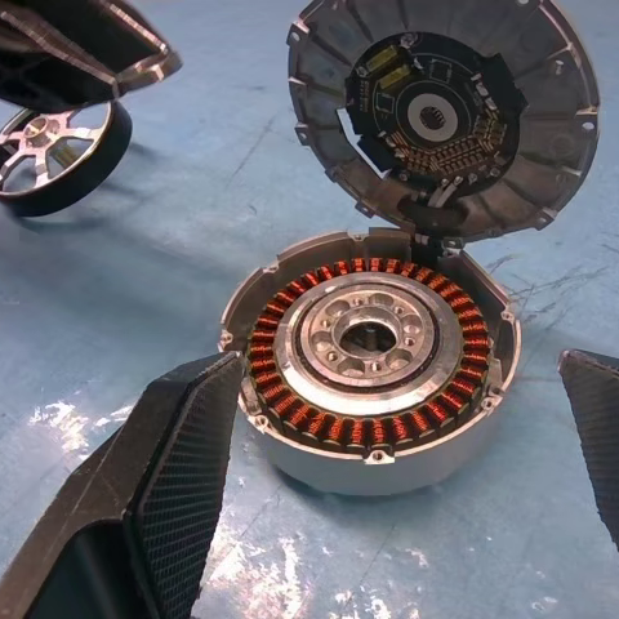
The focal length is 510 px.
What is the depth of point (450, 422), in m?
0.149
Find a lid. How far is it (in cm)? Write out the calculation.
Position in the image: (450, 112)
Edge pixels: (299, 123), (597, 123)
Span in the image = 597 - 299 = 298 px
Real span ~ 9.2 cm
Depth = focal length * real span / span in the image = 510 * 9.2 / 298 = 15.7 cm
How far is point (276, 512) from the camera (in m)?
0.159
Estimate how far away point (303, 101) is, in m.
0.165
